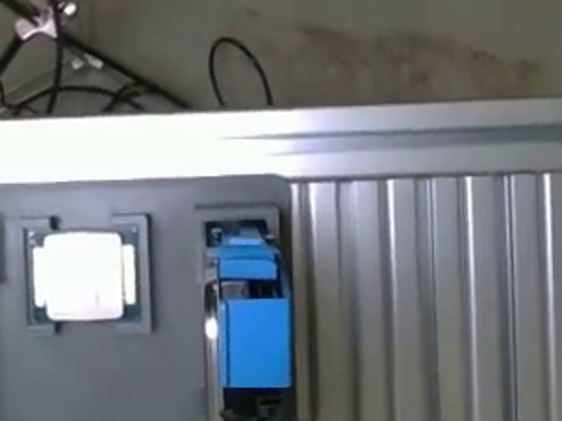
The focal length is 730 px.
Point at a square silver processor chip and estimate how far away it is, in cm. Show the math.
Location: (82, 271)
Opposite edges: (32, 277), (136, 277)
Span in the image = 136 - 32 = 104 px
Actual span ≈ 5.0 cm
Distance = focal length · actual span / span in the image = 730 · 5.0 / 104 = 35.1 cm
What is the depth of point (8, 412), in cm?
36.9
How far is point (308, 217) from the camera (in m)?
0.37
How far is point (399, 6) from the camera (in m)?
1.20
